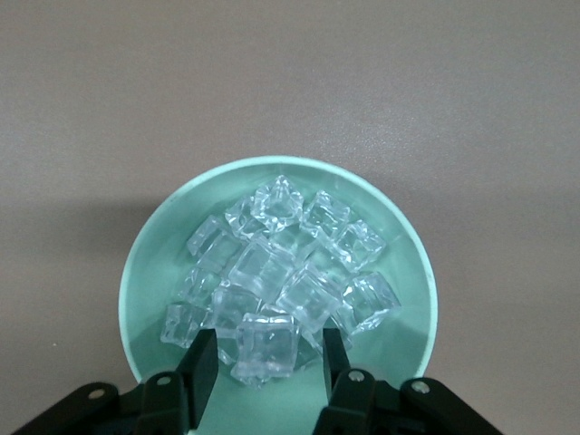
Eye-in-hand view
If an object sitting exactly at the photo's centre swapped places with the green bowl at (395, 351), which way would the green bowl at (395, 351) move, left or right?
Left.
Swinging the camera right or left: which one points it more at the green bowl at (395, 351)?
Right.
